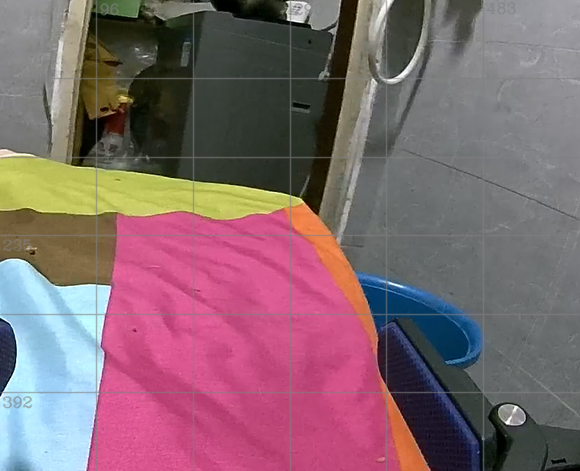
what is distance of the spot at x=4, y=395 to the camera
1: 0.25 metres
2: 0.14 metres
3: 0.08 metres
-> 2: 0.14 metres
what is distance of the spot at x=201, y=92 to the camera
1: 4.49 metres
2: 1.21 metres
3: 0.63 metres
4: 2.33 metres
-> 2: 1.21 metres
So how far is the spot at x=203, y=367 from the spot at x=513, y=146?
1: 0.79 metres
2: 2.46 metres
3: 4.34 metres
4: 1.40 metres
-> 1: 0.79 metres
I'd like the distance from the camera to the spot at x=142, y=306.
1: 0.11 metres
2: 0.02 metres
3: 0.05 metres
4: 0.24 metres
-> 4: 0.24 metres
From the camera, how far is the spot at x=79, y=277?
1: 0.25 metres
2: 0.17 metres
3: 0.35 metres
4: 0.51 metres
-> 1: 0.25 metres
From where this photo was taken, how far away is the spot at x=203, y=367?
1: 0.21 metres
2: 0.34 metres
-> 1: 0.21 metres
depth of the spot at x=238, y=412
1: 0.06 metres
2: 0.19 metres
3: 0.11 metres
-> 2: 0.19 metres
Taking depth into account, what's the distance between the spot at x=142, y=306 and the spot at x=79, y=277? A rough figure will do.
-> 0.05 metres
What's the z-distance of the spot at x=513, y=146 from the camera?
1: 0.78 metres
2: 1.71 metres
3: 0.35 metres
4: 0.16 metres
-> 1: 0.78 metres
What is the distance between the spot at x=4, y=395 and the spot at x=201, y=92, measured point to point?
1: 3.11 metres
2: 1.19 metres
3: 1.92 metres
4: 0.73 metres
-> 2: 1.19 metres
